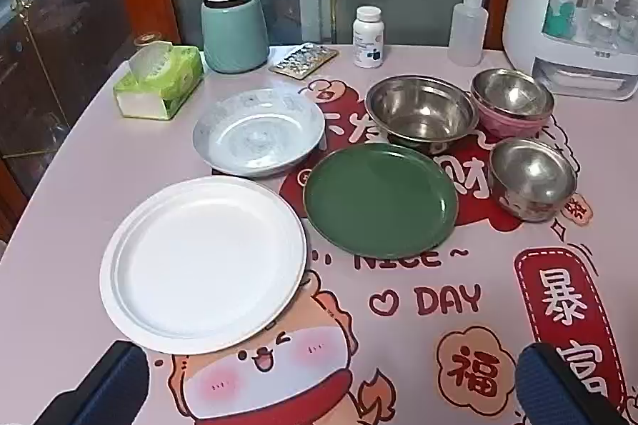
Input: Assuming the round white plate at (205, 264) stays put, should the green plate at (375, 199) be carried down or up in the picture to reach it?
Output: down
Input: Is the green plate at (375, 199) broader than 10 cm?
Output: yes
Input: Taking the pink bowl at (502, 125) as reference, does the round white plate at (205, 264) lie to the right or left of it in the picture?
Output: left
Input: The round white plate at (205, 264) stays put; if you carried the green plate at (375, 199) there, would you move it right or left across the image?
Output: left
Input: In the camera image, is the pink bowl at (502, 125) up or down from the green plate at (375, 199)?
Output: up
